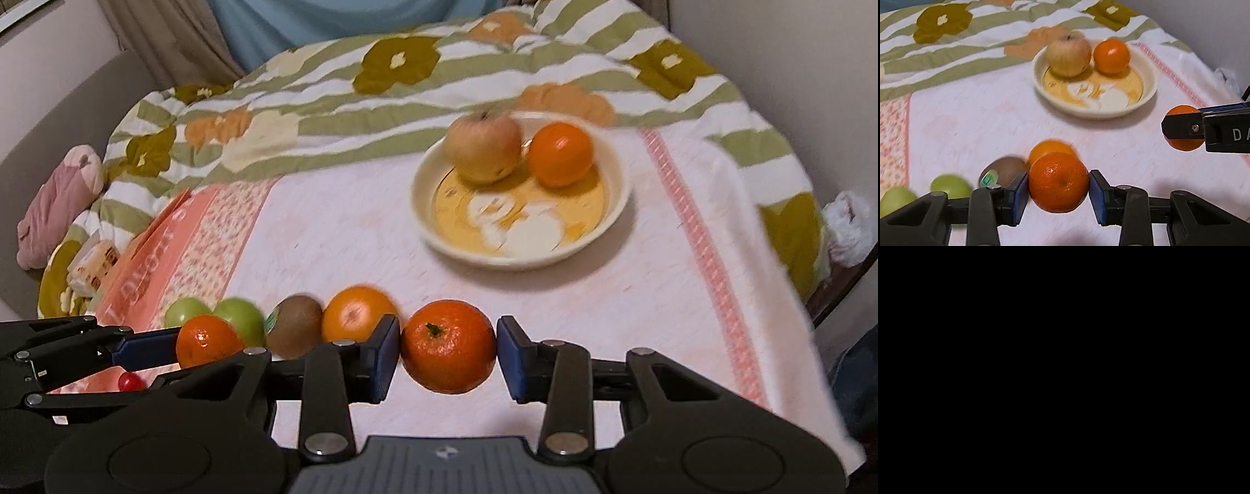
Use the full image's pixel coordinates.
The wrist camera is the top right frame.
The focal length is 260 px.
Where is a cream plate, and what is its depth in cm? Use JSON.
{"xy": [1149, 89], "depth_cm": 37.4}
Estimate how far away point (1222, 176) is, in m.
0.293
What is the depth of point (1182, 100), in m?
0.396
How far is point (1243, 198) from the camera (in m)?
0.267
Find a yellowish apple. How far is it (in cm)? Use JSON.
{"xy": [1068, 55], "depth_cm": 37.9}
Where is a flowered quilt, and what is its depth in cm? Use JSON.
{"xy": [943, 27], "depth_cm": 88.0}
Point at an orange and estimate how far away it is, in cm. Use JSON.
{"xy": [1112, 56], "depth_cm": 40.2}
